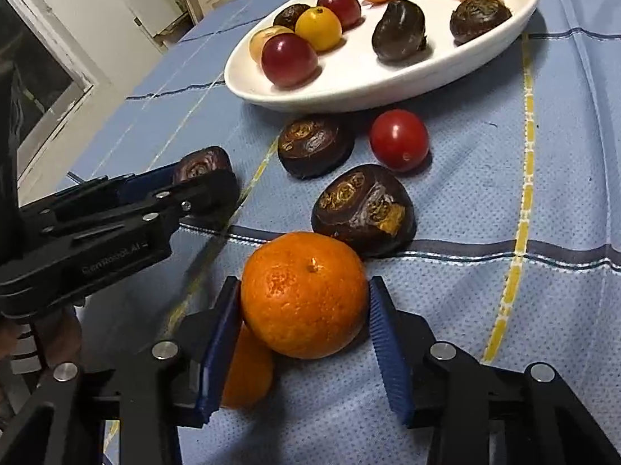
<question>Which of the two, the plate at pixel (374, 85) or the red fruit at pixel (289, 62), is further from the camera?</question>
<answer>The red fruit.</answer>
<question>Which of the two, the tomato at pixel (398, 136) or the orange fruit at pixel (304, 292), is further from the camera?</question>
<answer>The tomato.</answer>
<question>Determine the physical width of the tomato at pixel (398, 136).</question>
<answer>Approximately 29 mm.</answer>
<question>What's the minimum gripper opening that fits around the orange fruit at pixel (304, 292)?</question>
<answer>Approximately 42 mm.</answer>
